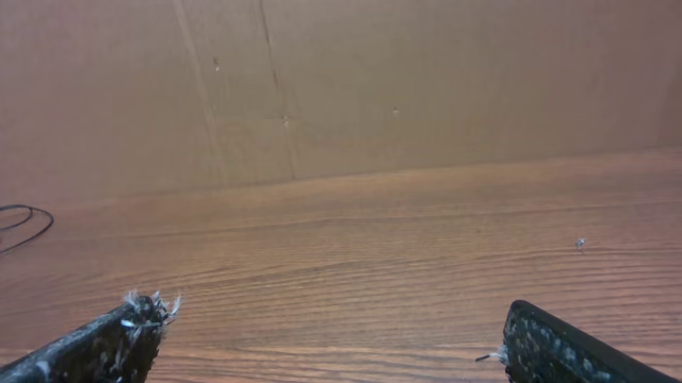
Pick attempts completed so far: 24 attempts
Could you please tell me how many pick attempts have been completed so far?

So far, 24 pick attempts have been completed.

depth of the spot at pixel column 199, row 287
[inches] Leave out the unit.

16.0

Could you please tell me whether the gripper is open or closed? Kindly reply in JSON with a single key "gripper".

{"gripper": "open"}

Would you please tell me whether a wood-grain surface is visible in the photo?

Yes, a wood-grain surface is visible.

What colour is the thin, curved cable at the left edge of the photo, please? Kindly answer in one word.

Black

